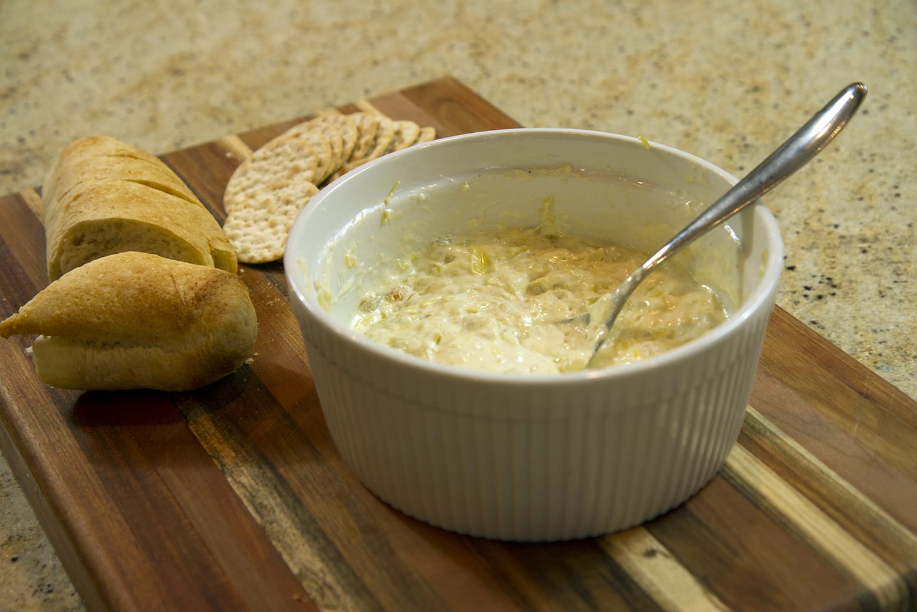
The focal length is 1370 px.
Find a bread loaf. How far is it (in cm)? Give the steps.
Pixel: (124, 210)
Edge pixels: (41, 188), (228, 241)
Size in pixels = √((228 - 41)² + (241 - 188)²) = 194 px
Real size ≈ 9.2 cm
Depth = focal length · real size / size in pixels = 1370 · 9.2 / 194 = 65.0 cm
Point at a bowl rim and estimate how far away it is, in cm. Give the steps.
Pixel: (561, 377)
Edge pixels: (286, 267), (778, 274)
Size in pixels = √((778 - 286)² + (274 - 267)²) = 492 px
Real size ≈ 17.6 cm
Depth = focal length · real size / size in pixels = 1370 · 17.6 / 492 = 49.0 cm
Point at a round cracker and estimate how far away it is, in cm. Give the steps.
Pixel: (267, 220)
Edge pixels: (236, 256), (303, 181)
Size in pixels = √((303 - 236)² + (256 - 181)²) = 101 px
Real size ≈ 5.2 cm
Depth = focal length · real size / size in pixels = 1370 · 5.2 / 101 = 70.5 cm
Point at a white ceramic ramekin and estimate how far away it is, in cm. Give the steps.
Pixel: (530, 418)
Edge pixels: (295, 312), (753, 363)
Size in pixels = √((753 - 295)² + (363 - 312)²) = 461 px
Real size ≈ 17.1 cm
Depth = focal length · real size / size in pixels = 1370 · 17.1 / 461 = 50.8 cm
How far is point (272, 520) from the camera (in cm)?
52.5
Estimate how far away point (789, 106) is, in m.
0.914
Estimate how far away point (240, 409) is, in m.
0.579
